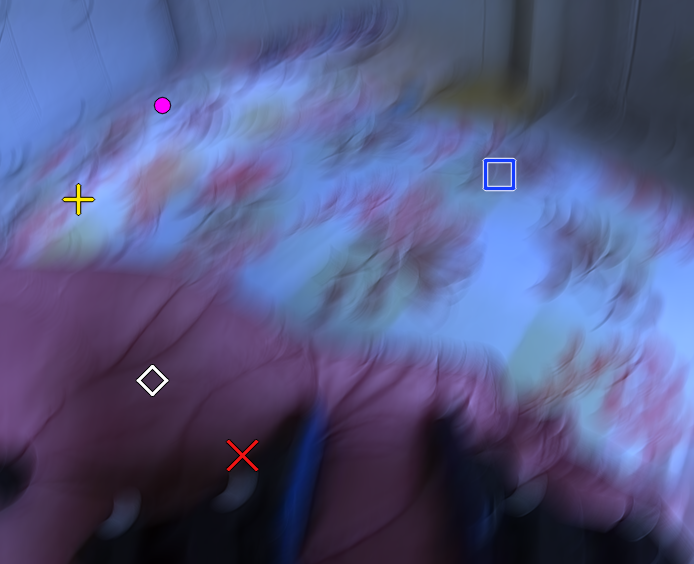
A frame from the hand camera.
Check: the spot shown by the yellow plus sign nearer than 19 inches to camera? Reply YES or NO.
YES
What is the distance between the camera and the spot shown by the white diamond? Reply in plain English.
From the viewpoint of this photo, the spot shown by the white diamond is 5.1 inches away.
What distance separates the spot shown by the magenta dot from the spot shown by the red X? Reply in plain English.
A string stretched from the spot shown by the magenta dot to the spot shown by the red X would measure 18.5 inches.
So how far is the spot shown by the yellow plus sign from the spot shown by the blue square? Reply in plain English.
A string stretched from the spot shown by the yellow plus sign to the spot shown by the blue square would measure 16.2 inches.
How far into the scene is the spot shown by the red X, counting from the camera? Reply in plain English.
Looking through the camera, the spot shown by the red X is about 4.3 inches away.
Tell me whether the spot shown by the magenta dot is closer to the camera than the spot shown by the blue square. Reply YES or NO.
NO
